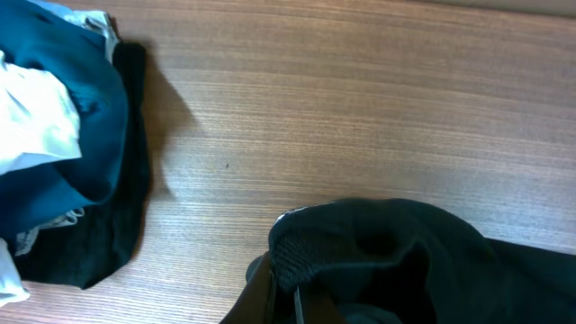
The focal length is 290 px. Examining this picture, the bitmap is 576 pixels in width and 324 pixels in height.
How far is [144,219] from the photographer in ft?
0.97

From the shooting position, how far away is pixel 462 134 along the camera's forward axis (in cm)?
30.7

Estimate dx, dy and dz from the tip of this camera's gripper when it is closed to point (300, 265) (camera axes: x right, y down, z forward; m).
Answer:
(0.004, -0.006, -0.016)

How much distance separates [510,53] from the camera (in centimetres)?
31.5

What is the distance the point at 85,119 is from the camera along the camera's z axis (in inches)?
8.62

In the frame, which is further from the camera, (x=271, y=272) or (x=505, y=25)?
(x=505, y=25)

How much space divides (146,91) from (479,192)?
0.37 metres

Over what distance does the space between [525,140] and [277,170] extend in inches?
10.41

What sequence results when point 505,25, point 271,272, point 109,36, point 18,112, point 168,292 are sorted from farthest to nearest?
point 505,25 → point 168,292 → point 109,36 → point 18,112 → point 271,272

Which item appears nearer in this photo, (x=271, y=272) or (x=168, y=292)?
(x=271, y=272)

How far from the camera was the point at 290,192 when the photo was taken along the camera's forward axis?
0.30m

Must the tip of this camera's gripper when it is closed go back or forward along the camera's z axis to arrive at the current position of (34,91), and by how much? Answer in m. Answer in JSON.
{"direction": "forward", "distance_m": 0.099}

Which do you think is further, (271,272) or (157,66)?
(157,66)

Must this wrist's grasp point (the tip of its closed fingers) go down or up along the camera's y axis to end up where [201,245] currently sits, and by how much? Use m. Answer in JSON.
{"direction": "down", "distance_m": 0.050}

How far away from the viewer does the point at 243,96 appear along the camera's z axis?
0.31 m

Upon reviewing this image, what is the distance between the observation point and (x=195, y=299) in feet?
0.95

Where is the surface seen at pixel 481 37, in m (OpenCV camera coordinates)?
(0.211, -0.137, 0.316)

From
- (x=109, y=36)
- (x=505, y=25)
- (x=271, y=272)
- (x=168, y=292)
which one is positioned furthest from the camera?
(x=505, y=25)

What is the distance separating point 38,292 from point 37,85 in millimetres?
220

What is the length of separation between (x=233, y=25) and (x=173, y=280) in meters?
0.27

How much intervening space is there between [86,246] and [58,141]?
10.8 cm

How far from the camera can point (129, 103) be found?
0.28 m

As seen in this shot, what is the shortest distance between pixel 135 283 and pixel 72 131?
0.538 feet

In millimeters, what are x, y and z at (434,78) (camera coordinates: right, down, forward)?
(156, -90, 312)

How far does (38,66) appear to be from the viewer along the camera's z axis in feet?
0.66

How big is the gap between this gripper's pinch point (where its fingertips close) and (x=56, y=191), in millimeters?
206

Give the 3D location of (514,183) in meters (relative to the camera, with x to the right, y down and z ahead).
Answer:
(0.236, 0.022, 0.303)
